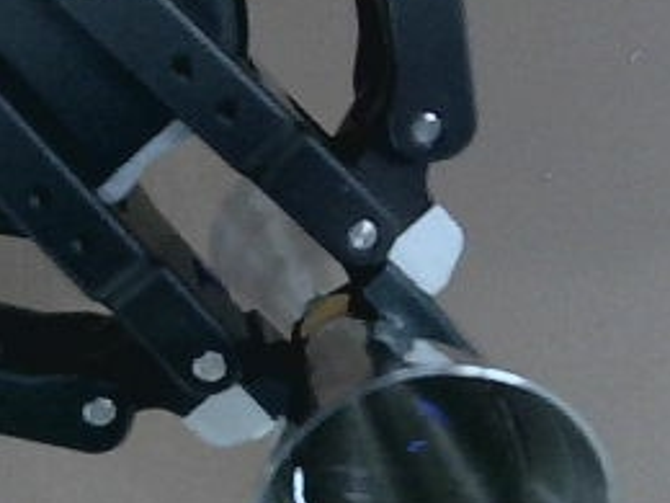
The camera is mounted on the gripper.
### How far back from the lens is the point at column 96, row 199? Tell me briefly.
It's roughly 16.1 centimeters from the lens.

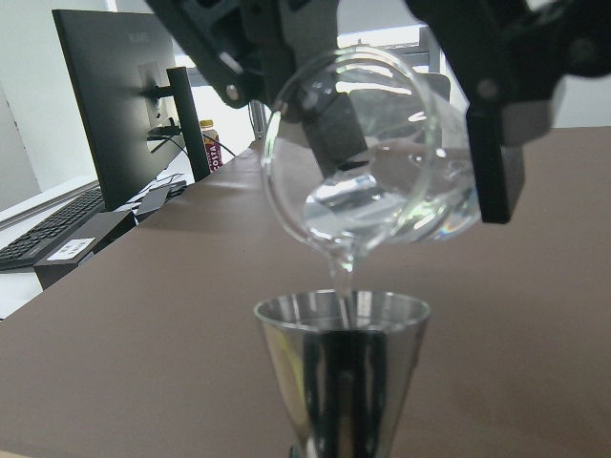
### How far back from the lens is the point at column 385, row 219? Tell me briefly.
It's roughly 14.6 centimeters from the lens.

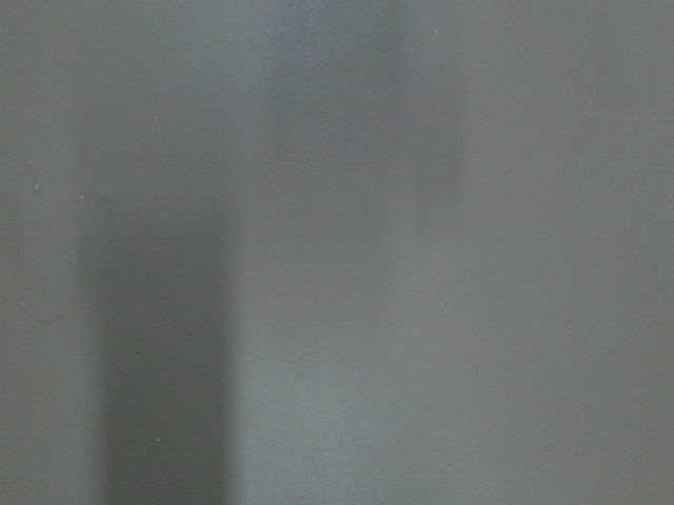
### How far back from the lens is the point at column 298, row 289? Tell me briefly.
It's roughly 36.0 centimeters from the lens.

